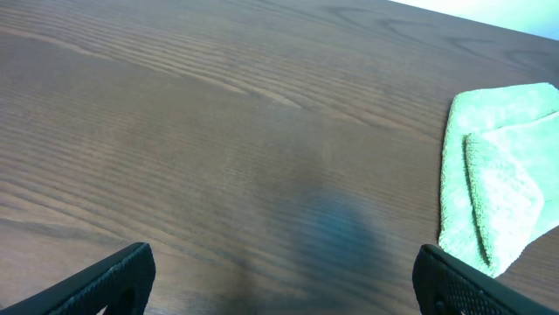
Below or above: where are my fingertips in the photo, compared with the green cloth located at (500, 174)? Below.
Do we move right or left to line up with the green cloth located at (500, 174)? Right.
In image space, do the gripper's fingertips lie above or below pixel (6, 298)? Above.
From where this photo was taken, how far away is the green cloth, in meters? 0.28 m.
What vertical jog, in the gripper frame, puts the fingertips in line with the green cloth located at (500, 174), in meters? 0.07 m down.
